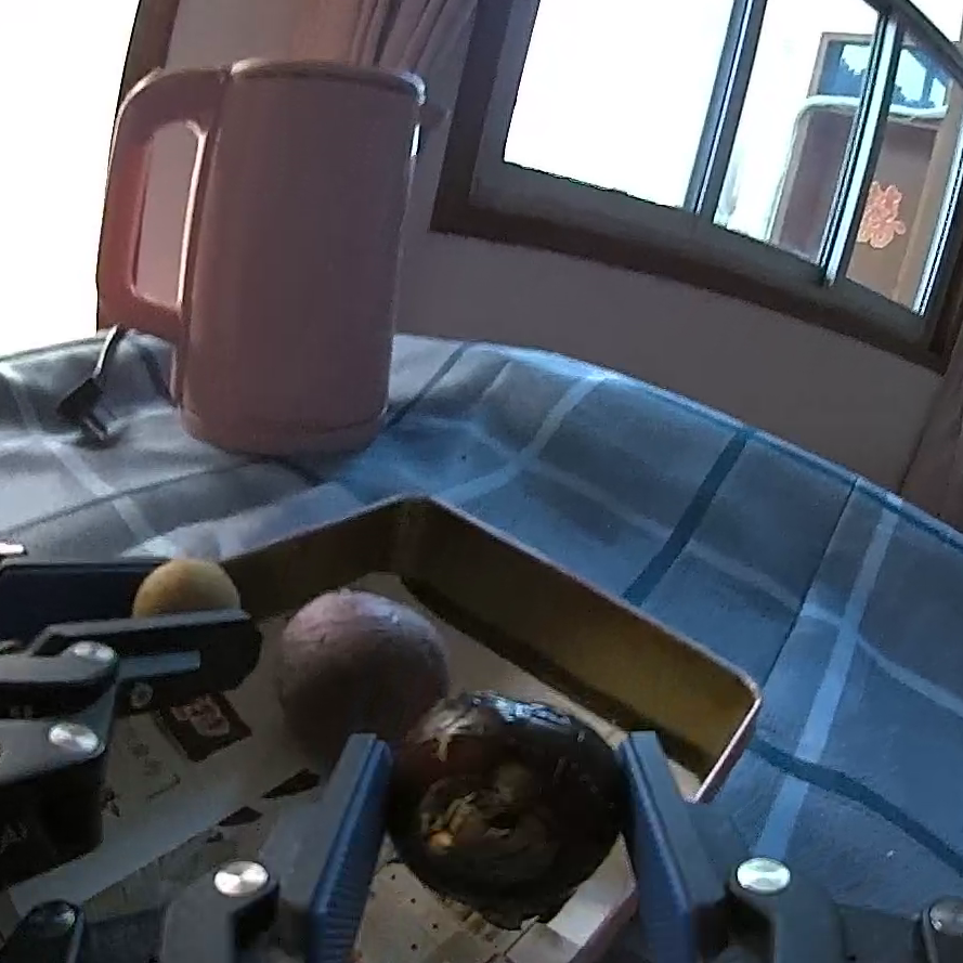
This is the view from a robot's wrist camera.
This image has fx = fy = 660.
Which horizontal direction in the camera image points from the pink kettle toward the dark purple-brown fruit at pixel [507, 796]: right or left?
Right
If a sideways scanning beam hits the dark purple-brown fruit at pixel [507, 796] after the pink kettle, is it travelling toward the left or right?
Right
If two balls were rolled at equal speed straight from the camera, one to the dark purple-brown fruit at pixel [507, 796] and one to the pink kettle, which object would be hit first, the pink kettle or the dark purple-brown fruit at pixel [507, 796]?
The dark purple-brown fruit
To bring the camera into contact with one of the dark purple-brown fruit at pixel [507, 796] or the pink kettle, which needs more travel?
The pink kettle
